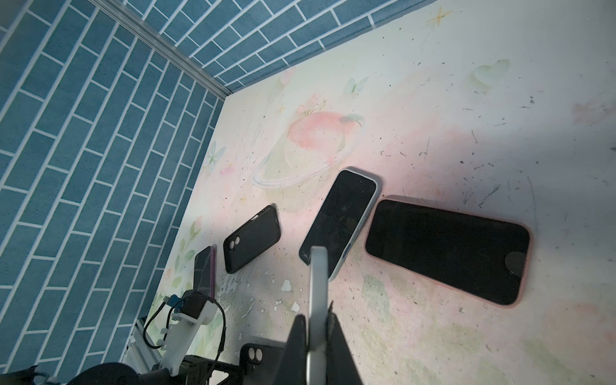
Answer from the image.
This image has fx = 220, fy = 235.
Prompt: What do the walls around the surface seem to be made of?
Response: They look like blue tile or brick with pale joints, though it could be a printed covering.

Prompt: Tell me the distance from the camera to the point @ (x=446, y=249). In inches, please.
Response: The point @ (x=446, y=249) sits about 8.9 inches away.

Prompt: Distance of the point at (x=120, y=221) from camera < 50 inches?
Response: Yep.

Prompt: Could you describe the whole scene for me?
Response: Several phones or phone-like devices and black phone cases are spread out on a worn, pale surface with a faded pink and green pattern. Blue brick-patterned walls meet in the corner behind them. Dark gripper parts and a pale bar reach in from the bottom, with some black cables at the lower left.

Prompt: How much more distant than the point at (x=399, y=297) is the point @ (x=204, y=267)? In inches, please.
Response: Looks like 9.6 inches.

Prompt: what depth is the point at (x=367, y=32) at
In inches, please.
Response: Estimated at 16.4 inches.

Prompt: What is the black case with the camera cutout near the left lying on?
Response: It is lying on a pale surface with a faded, fruit-like pattern.

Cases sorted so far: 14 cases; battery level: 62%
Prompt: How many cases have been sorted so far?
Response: 14 cases

